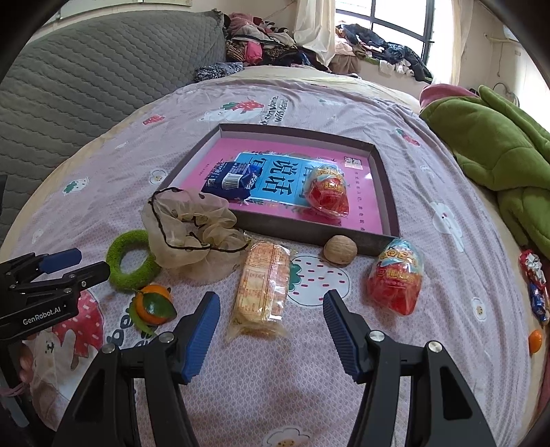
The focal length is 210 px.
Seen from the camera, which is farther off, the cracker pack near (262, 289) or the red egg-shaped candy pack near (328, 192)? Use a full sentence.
Given the cracker pack near (262, 289) and the red egg-shaped candy pack near (328, 192), the farther one from the lens is the red egg-shaped candy pack.

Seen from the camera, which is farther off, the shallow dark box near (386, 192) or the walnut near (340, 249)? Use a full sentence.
Given the shallow dark box near (386, 192) and the walnut near (340, 249), the farther one from the lens is the shallow dark box.

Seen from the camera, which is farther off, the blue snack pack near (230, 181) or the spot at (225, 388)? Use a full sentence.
Given the blue snack pack near (230, 181) and the spot at (225, 388), the farther one from the lens is the blue snack pack near (230, 181).

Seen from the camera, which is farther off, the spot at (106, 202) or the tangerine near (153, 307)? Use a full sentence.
Given the spot at (106, 202) and the tangerine near (153, 307), the farther one from the lens is the spot at (106, 202).

